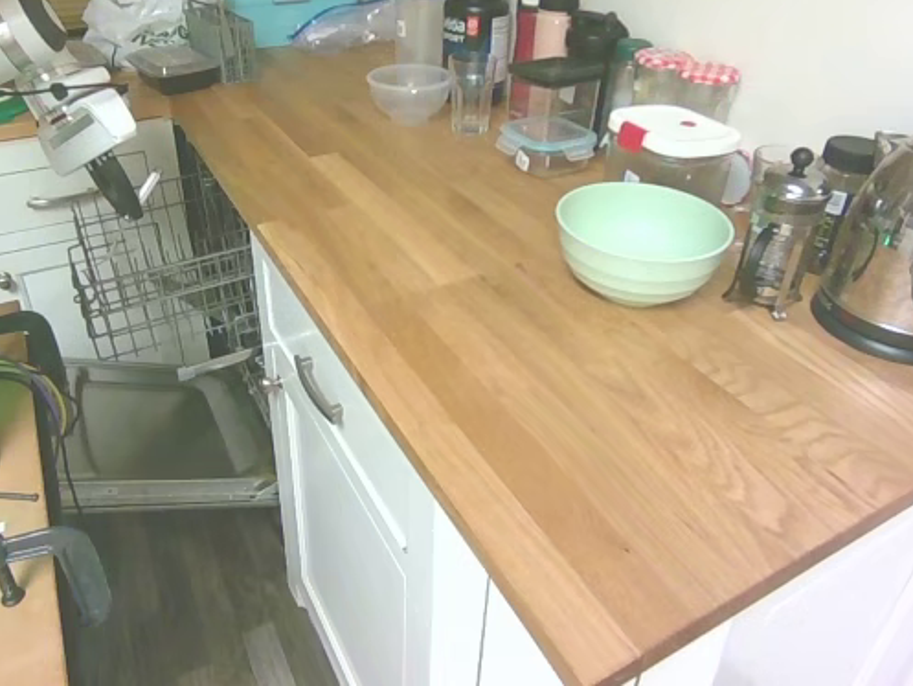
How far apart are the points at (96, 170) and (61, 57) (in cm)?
15.9
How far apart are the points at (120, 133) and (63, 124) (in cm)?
11.5
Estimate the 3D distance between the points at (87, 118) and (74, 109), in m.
0.020
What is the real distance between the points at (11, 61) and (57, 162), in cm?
21.1
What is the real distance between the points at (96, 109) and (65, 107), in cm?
5.6
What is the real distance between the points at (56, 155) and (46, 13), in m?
0.240
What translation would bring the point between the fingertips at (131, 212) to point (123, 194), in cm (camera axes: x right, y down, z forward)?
-0.4, -2.6, -1.9
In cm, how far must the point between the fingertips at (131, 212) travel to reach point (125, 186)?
4.0
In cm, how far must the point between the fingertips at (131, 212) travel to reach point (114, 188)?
4.5
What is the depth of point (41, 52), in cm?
89.5
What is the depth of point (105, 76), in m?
0.970
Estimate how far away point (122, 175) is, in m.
1.033
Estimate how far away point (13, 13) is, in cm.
86.0
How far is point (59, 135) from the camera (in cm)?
102.8
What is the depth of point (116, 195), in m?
1.033
